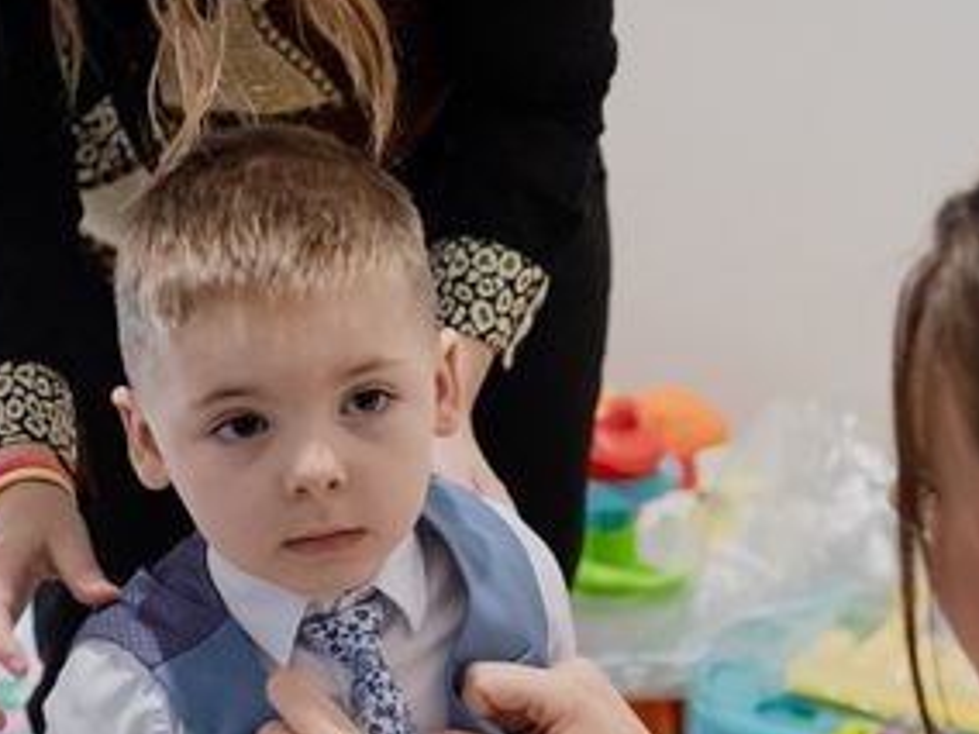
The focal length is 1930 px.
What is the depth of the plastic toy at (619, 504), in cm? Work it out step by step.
Opposite edges: (633, 397), (609, 598)
Actual size ~ 24.2 cm
Size in pixels = sqrt((633 - 609)**2 + (598 - 397)**2) = 202 px
Distance = focal length * actual size / size in pixels = 1930 * 24.2 / 202 = 231.2 cm
